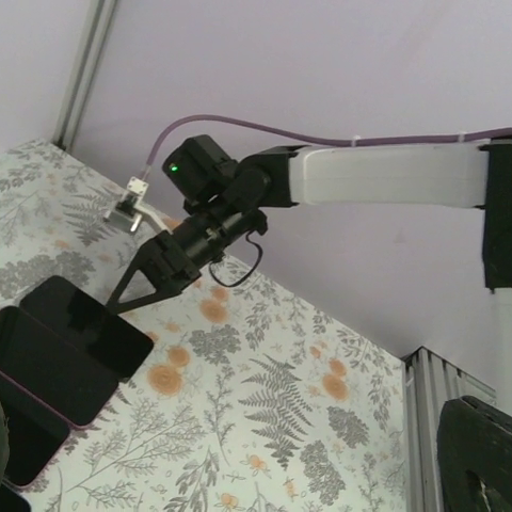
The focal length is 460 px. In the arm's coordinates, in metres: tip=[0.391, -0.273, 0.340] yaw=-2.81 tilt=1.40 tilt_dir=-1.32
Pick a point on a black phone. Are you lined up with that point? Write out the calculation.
Black phone: pixel (15, 344)
Going straight down, the gripper lands: below the image
Gap right in the image ≈ -0.081 m
Gap up in the image ≈ 0.259 m
Image right, in the arm's axes = (cos(yaw), sin(yaw)) = (cos(-2.81), sin(-2.81)) = (-0.946, -0.326)
Image up, in the arm's axes = (-sin(yaw), cos(yaw)) = (0.326, -0.946)
Move = gap right × image right + gap up × image up = -0.081 × (-0.946, -0.326) + 0.259 × (0.326, -0.946) = (0.161, -0.219) m
Goal = tip + move = (0.391, -0.273) + (0.161, -0.219) = (0.552, -0.492) m
Length of the move = √(0.161² + (-0.219)²) = 0.272 m
Lined up (within 0.02 m)? 0.272 ≥ 0.02, so no
